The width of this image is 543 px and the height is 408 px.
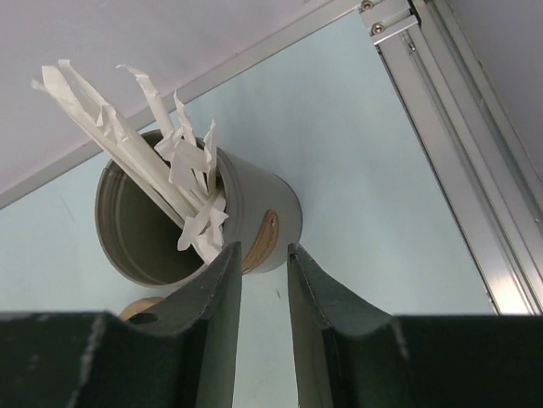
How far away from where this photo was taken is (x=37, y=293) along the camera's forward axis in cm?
47.7

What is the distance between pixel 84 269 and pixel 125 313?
0.488 feet

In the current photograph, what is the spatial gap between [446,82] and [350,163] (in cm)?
11.9

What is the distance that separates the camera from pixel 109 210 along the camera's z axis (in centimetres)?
25.8

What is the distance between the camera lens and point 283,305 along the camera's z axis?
35.4 centimetres

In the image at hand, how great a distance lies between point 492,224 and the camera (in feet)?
1.023

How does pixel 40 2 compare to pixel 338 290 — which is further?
pixel 40 2

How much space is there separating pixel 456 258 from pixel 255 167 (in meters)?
0.186

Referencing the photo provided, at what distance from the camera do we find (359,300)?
8.8 cm

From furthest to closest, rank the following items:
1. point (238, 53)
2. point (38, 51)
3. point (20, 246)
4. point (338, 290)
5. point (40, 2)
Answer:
point (20, 246) → point (238, 53) → point (38, 51) → point (40, 2) → point (338, 290)

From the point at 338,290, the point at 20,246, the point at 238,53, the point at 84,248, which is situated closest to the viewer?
the point at 338,290

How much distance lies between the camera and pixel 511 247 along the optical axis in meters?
0.303

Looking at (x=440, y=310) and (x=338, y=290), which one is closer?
(x=338, y=290)

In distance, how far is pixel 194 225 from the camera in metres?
0.197

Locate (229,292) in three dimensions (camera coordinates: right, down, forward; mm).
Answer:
(-11, 24, 98)

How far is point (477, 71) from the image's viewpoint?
0.339 metres

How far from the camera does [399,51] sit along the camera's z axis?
361mm

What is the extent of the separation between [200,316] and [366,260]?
278 mm

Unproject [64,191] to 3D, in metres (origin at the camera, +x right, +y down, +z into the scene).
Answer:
(-0.279, -0.016, 0.482)

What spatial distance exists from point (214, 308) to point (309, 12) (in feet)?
1.282

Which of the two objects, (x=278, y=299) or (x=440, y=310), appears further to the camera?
(x=278, y=299)

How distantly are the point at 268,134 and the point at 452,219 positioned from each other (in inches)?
7.67

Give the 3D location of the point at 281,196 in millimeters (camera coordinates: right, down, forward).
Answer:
(9, -6, 312)
